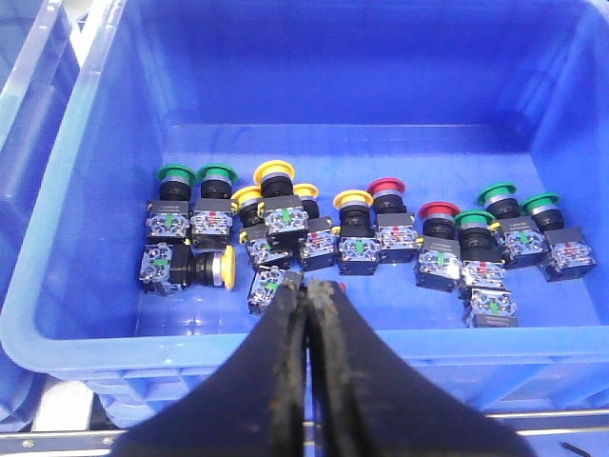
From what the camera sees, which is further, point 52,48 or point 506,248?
point 506,248

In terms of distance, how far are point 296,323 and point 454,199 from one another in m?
0.41

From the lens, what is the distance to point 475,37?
44.1 cm

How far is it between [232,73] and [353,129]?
148 millimetres

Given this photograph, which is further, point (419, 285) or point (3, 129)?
point (419, 285)

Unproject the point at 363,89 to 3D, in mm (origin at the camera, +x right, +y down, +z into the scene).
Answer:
(60, -122, 486)

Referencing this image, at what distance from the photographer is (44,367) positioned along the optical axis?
212 millimetres

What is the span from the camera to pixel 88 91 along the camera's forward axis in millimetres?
314

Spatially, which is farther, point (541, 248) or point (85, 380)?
point (541, 248)

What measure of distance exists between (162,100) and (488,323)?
14.39 inches

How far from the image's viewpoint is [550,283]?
423 mm

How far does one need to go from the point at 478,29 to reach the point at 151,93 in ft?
1.02

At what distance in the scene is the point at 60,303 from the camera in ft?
0.84

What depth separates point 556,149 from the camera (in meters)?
0.47

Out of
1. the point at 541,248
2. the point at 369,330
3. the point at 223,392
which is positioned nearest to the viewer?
the point at 223,392

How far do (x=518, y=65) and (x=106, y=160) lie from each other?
1.293 feet

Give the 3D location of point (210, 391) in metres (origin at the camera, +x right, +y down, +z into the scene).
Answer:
(-0.013, 0.026, 0.066)

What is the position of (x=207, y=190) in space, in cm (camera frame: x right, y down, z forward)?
(-9.0, -1.5, 43.1)

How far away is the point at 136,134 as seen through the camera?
39.9 centimetres

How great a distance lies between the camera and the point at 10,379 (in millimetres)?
314

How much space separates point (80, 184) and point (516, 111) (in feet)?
1.47

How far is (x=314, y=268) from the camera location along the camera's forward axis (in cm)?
42.1

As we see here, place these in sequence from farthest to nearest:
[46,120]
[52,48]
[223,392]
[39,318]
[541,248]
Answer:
[541,248] → [52,48] → [46,120] → [39,318] → [223,392]
